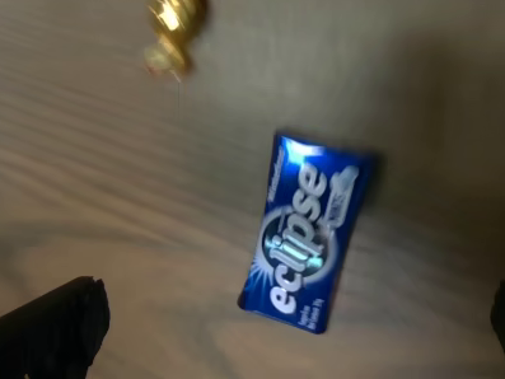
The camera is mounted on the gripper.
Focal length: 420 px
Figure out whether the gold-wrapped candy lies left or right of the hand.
Left
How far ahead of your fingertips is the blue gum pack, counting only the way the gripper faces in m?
0.055 metres
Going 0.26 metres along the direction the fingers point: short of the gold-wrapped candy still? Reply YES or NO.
NO
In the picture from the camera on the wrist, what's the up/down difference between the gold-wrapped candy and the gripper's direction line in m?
Up: 0.047 metres
